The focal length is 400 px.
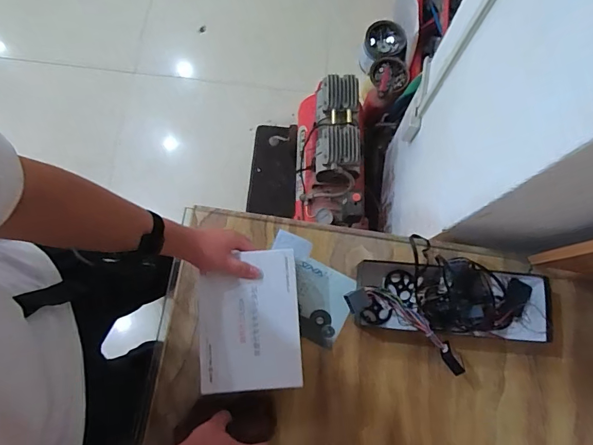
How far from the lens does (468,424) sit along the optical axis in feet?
2.393

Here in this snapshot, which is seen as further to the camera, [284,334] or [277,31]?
[277,31]

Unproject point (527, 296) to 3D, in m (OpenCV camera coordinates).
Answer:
(0.445, 0.143, 0.780)

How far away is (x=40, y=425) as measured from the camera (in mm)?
466

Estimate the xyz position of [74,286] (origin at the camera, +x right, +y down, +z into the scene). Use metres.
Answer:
(-0.323, 0.094, 0.587)

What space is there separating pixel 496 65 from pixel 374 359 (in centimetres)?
60.7

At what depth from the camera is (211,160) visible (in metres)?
1.793

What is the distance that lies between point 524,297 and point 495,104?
1.281 feet

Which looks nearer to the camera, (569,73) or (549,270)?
(569,73)

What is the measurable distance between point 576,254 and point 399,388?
0.382 m

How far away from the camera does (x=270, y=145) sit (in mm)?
1639

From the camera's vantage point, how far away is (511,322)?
2.516ft

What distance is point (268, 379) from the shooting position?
66.1 centimetres

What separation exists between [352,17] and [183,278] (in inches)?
56.31

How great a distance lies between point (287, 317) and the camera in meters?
0.683

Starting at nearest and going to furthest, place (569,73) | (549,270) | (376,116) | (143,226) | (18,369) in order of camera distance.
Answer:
(18,369) < (143,226) < (569,73) < (549,270) < (376,116)

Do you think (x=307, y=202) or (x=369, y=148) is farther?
(x=369, y=148)

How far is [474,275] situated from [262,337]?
1.290ft

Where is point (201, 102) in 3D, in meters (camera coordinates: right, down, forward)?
(-0.416, -0.525, 1.767)

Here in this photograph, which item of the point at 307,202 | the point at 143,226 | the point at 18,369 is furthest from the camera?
the point at 307,202

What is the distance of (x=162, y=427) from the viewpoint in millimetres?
732

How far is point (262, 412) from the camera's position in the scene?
70.4 cm

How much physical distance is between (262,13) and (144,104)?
698mm
